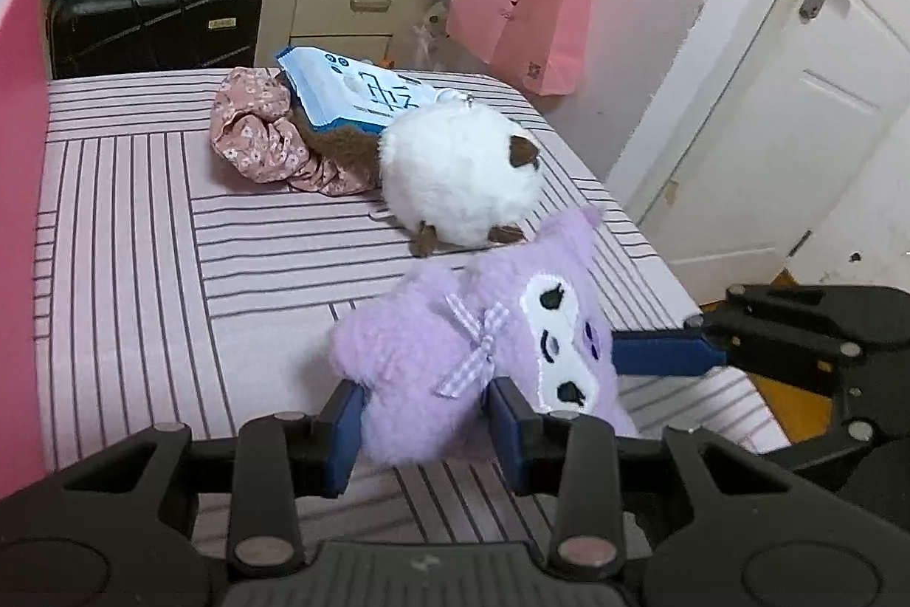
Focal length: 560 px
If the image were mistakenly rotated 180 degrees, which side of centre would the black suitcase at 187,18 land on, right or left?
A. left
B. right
B
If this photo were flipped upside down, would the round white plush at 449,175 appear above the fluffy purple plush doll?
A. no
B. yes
A
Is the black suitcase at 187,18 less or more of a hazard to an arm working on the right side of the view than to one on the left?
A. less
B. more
A
